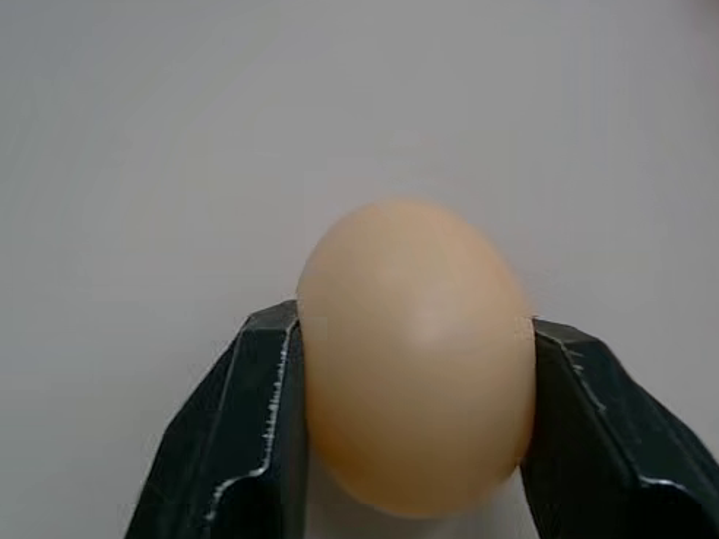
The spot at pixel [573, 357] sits 7.4 cm from the camera.
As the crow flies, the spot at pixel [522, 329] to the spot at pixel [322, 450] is 3.3 cm.
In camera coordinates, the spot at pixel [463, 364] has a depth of 7.4 cm.
